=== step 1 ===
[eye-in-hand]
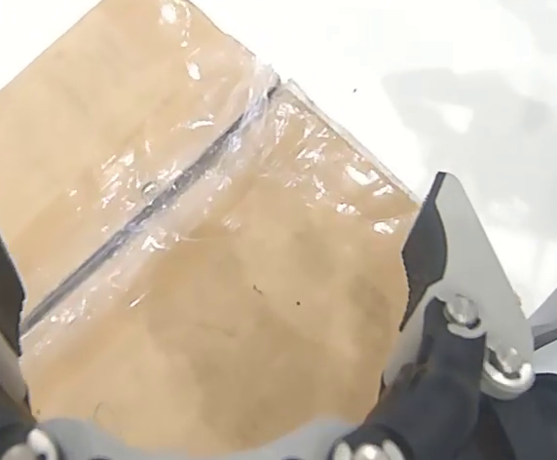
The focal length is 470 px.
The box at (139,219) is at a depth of 206 mm.
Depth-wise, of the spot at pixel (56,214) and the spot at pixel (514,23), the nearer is the spot at pixel (56,214).
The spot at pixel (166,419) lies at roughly 186 mm from the camera.
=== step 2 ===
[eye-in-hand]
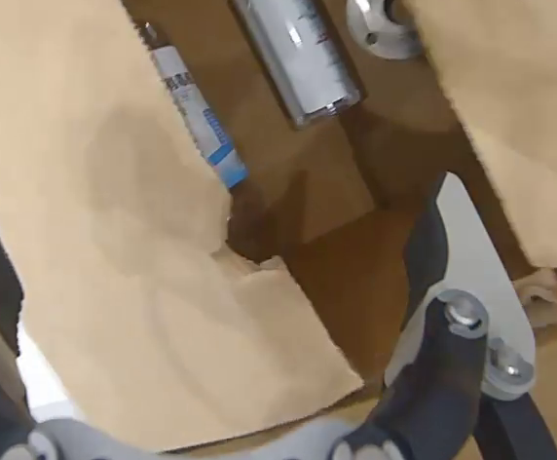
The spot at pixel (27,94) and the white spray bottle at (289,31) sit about 152 mm from each other.
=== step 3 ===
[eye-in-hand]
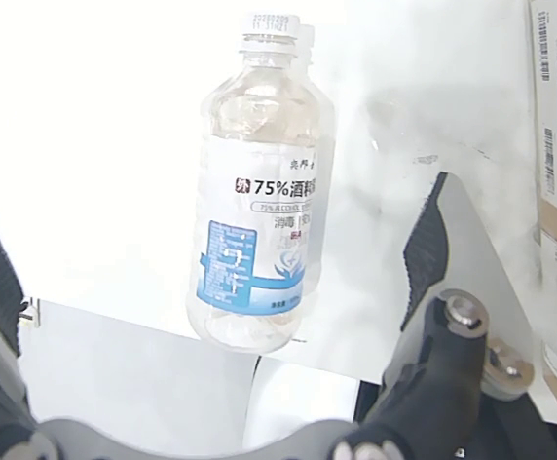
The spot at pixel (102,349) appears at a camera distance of 1083 mm.
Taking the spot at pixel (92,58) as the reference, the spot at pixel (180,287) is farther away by 44 mm.
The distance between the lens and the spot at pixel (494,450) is 92 mm.
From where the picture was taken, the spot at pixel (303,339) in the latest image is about 324 mm away.
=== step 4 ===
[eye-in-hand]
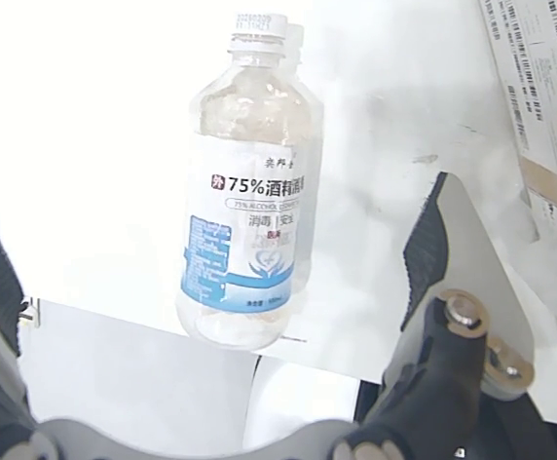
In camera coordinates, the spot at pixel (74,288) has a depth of 340 mm.
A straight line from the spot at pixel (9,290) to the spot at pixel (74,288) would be 254 mm long.
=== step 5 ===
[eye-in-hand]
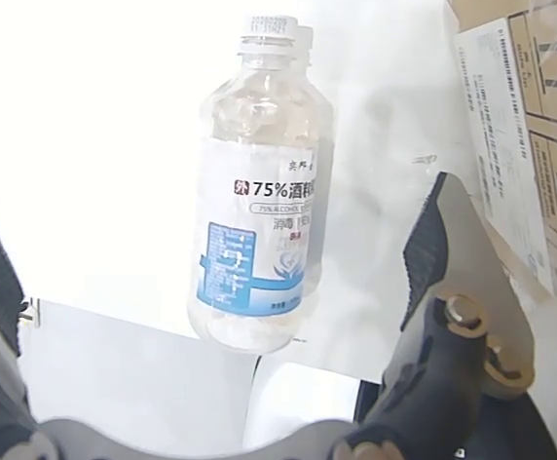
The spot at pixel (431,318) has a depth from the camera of 96 mm.
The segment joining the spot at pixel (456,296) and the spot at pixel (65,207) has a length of 289 mm.
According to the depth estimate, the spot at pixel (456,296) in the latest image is 102 mm from the camera.
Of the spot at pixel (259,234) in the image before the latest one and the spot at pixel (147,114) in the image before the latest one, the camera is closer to the spot at pixel (259,234) in the image before the latest one.
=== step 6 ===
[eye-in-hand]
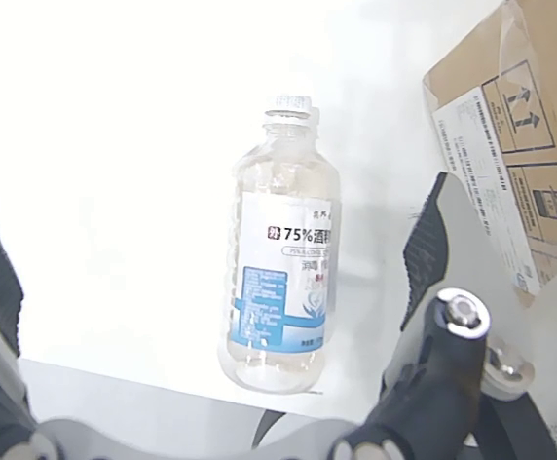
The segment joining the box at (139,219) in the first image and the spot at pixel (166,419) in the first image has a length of 81 mm.
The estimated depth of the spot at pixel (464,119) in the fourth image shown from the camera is 267 mm.
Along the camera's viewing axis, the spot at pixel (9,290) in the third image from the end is 105 mm out.
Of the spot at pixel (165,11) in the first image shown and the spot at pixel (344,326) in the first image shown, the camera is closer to the spot at pixel (344,326) in the first image shown.
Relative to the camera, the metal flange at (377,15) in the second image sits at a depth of 249 mm.
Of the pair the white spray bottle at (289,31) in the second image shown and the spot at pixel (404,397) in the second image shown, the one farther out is the white spray bottle at (289,31) in the second image shown.
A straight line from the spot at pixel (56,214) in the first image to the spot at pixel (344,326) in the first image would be 137 mm long.
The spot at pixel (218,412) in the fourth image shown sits 1086 mm from the camera.
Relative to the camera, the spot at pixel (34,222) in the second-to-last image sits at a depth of 328 mm.
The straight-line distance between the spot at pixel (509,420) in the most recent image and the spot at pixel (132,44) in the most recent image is 332 mm.
